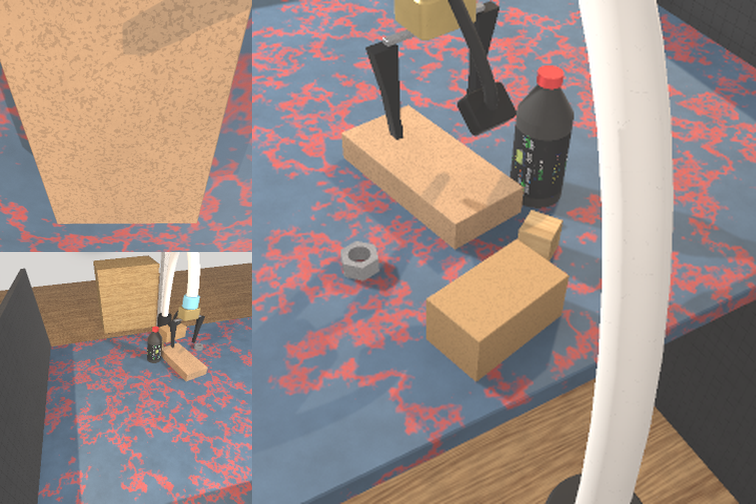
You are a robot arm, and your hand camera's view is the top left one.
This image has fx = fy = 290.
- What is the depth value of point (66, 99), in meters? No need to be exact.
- About 0.14 m.
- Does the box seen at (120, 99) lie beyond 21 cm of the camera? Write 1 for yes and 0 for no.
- 0
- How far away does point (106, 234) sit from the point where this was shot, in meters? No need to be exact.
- Its depth is about 0.31 m.
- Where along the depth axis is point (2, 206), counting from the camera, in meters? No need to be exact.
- I'd say 0.28 m.
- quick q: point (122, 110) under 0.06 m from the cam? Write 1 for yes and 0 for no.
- 0
